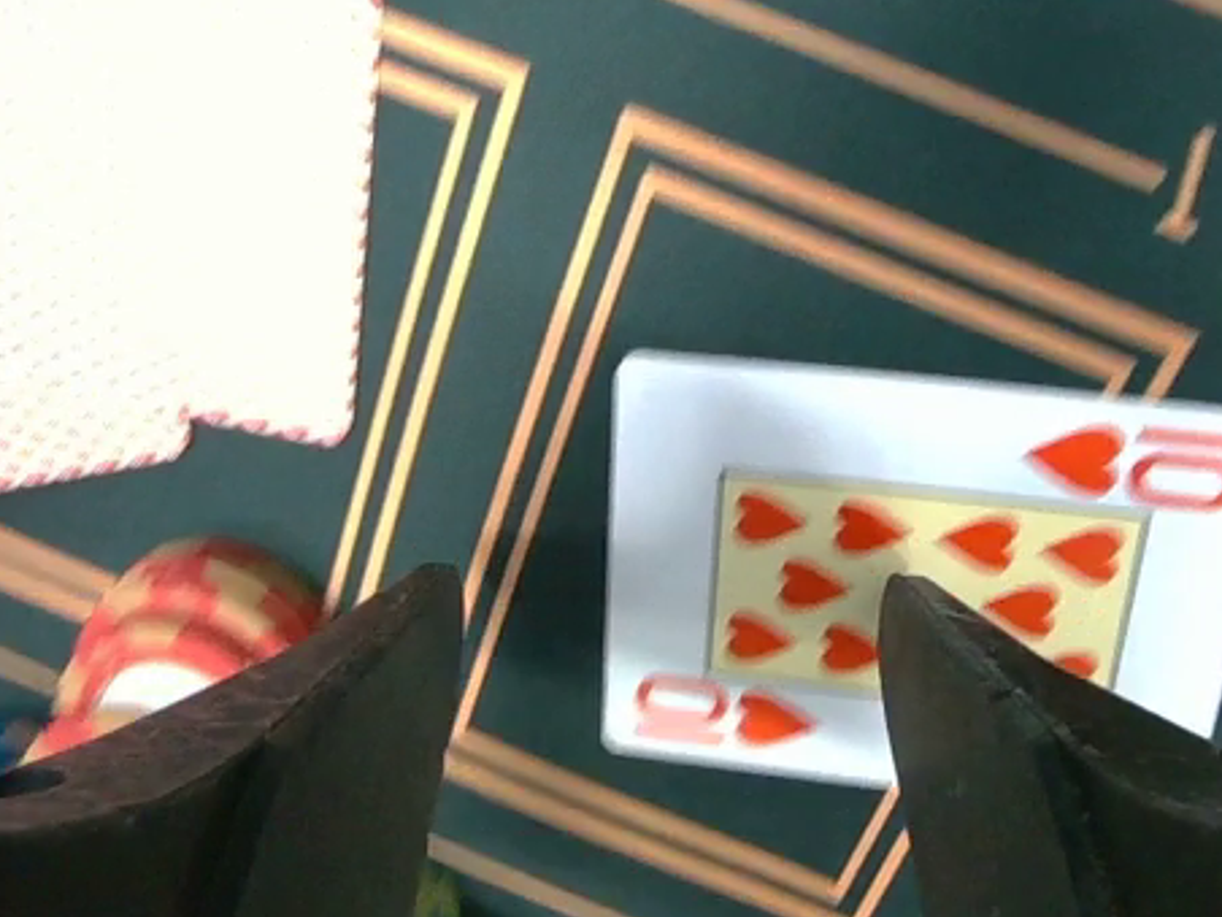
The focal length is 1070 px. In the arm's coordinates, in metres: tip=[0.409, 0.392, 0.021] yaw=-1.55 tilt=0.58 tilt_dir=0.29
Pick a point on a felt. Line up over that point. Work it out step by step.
Felt: at (915, 139)
Spot straight below the gripper: (679, 573)
Offset right in the image: about 0.029 m
Offset up in the image: about 0.061 m
Image right, in the arm's axes = (cos(yaw), sin(yaw)) = (cos(-1.55), sin(-1.55)) = (0.021, -1.000)
Image up, in the arm's axes = (-sin(yaw), cos(yaw)) = (1.000, 0.021)
Move = offset right * image right + offset up * image up = 0.029 * (0.021, -1.000) + 0.061 * (1.000, 0.021) = (0.062, -0.028) m
Target = tip + move = (0.409, 0.392) + (0.062, -0.028) = (0.471, 0.364) m
Length of the move = sqrt(0.062^2 + (-0.028)^2) = 0.068 m
Lined up before the move (within 0.02 m)? 0.068 >= 0.02, so no
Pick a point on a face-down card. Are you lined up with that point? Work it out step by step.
Face-down card: at (74, 223)
Spot straight below the gripper: (679, 573)
Offset right in the image: about -0.089 m
Offset up in the image: about 0.049 m
Image right, in the arm's axes = (cos(yaw), sin(yaw)) = (cos(-1.55), sin(-1.55)) = (0.021, -1.000)
Image up, in the arm's axes = (-sin(yaw), cos(yaw)) = (1.000, 0.021)
Move = offset right * image right + offset up * image up = -0.089 * (0.021, -1.000) + 0.049 * (1.000, 0.021) = (0.047, 0.090) m
Target = tip + move = (0.409, 0.392) + (0.047, 0.090) = (0.456, 0.482) m
Length of the move = sqrt(0.047^2 + 0.090^2) = 0.102 m
Lined up (within 0.02 m)? 0.102 >= 0.02, so no
